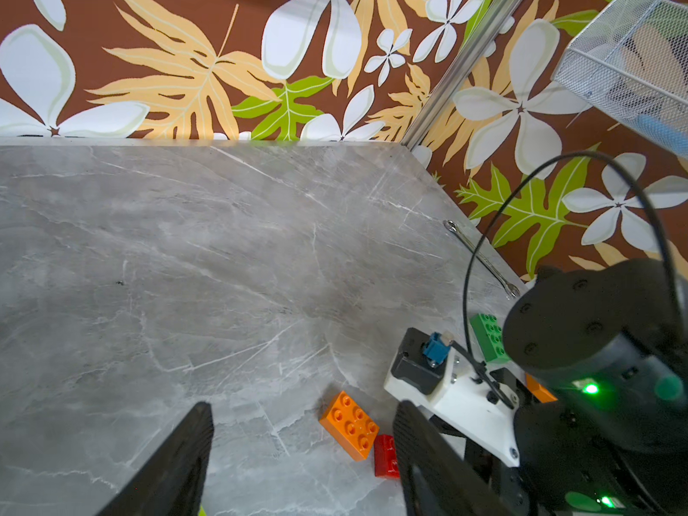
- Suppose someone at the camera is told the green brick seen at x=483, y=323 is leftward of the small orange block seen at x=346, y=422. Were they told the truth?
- No.
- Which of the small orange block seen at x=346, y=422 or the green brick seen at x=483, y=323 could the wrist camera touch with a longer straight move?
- The green brick.
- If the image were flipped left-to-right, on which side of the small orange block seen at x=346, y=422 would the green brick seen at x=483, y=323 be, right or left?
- Left.
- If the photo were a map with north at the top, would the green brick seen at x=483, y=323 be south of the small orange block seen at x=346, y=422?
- No.
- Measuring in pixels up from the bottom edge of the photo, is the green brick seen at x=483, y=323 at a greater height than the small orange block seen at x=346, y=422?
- Yes.
